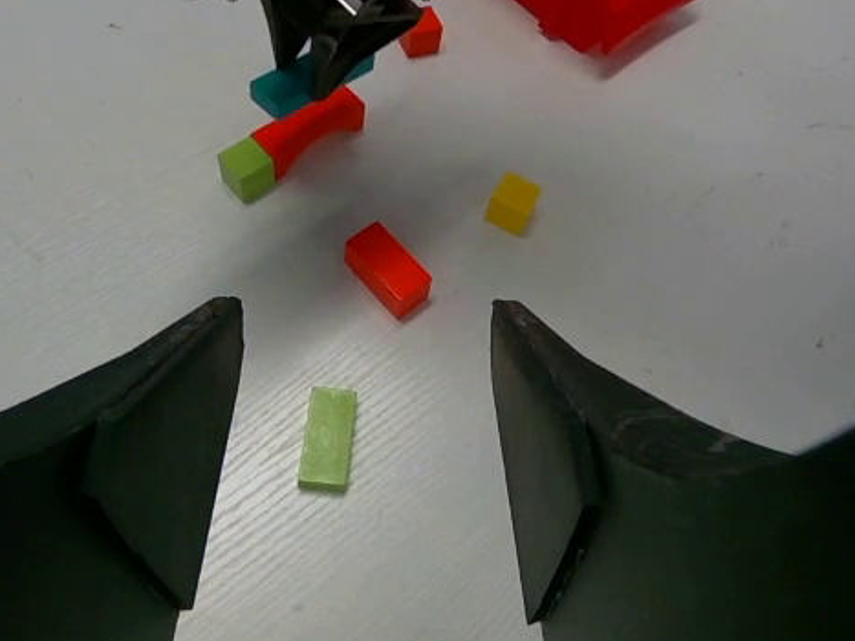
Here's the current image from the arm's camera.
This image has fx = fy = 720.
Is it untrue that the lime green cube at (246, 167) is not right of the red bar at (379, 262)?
no
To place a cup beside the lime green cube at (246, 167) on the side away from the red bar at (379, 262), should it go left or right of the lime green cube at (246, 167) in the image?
left
